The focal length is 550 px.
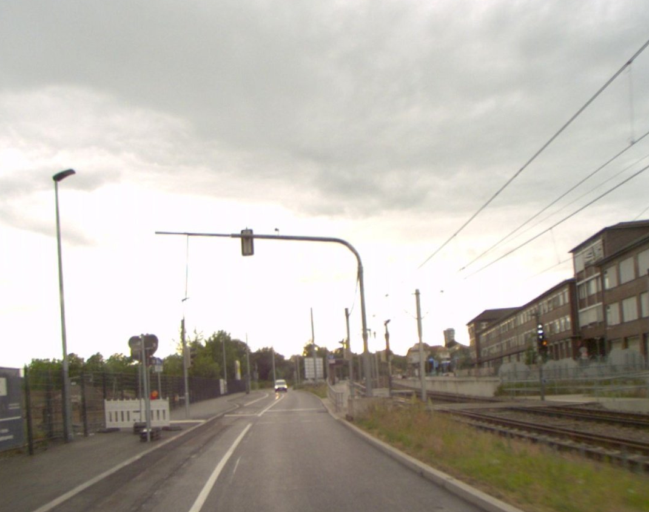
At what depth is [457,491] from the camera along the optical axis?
23.9 feet

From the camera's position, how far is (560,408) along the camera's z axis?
23.1m

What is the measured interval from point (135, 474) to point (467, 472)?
5.95 m

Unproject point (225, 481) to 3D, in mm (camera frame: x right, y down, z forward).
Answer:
(-1728, 3826, 8817)

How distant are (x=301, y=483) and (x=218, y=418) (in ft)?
53.2

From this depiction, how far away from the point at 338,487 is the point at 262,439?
7380mm

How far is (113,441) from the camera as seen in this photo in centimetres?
1529

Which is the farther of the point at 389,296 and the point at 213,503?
the point at 389,296

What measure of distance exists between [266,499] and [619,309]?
70129 mm

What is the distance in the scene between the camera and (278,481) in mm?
8551

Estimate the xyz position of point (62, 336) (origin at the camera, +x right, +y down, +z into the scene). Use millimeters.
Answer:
(-7831, 2334, 15825)

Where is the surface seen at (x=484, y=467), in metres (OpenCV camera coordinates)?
(2.60, 3.42, 8.68)

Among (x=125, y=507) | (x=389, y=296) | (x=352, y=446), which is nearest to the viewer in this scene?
(x=125, y=507)

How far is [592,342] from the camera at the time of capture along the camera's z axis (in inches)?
3139

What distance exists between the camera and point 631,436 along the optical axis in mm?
14560

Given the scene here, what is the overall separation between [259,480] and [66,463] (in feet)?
17.0

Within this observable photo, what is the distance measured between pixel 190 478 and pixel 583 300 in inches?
3188

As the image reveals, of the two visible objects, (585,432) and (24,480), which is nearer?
(24,480)

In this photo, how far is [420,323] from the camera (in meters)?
37.2

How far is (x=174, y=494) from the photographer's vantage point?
779 centimetres

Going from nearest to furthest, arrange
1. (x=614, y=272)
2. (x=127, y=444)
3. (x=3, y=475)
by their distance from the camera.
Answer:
(x=3, y=475) → (x=127, y=444) → (x=614, y=272)

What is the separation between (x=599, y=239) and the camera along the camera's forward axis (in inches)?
2986

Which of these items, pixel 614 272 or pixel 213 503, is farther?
pixel 614 272
